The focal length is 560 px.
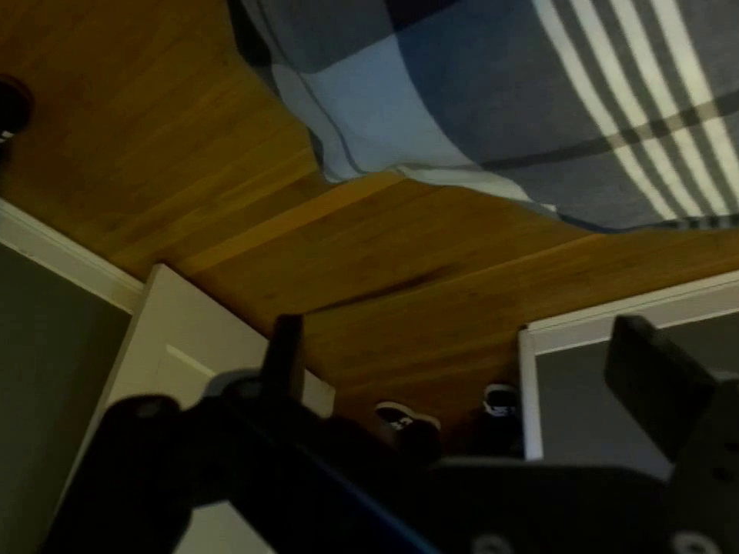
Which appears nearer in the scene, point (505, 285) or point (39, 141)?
point (39, 141)

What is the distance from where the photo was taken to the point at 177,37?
1018 mm

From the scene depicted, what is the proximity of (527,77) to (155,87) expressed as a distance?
1.075 m

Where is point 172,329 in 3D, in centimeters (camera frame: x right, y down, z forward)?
(-58.2, 15.5, 163.7)

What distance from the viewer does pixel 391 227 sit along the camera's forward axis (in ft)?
4.682

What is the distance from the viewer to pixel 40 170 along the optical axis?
1384 mm

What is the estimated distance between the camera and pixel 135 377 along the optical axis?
149.2cm

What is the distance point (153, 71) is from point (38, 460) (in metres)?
1.062

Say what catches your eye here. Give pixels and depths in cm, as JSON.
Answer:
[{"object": "door", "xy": [188, 339], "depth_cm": 168.4}]

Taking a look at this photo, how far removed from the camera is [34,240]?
1554 mm

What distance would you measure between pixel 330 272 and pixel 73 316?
0.763 meters

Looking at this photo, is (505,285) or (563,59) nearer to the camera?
(563,59)

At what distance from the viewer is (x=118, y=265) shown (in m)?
1.721

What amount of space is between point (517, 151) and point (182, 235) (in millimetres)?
1432

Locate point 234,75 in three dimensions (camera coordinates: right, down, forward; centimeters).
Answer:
(-25.9, -38.6, 107.3)

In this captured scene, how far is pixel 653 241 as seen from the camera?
1.372 m

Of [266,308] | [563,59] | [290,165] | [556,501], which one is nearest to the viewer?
[556,501]

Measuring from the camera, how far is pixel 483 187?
31.5 centimetres
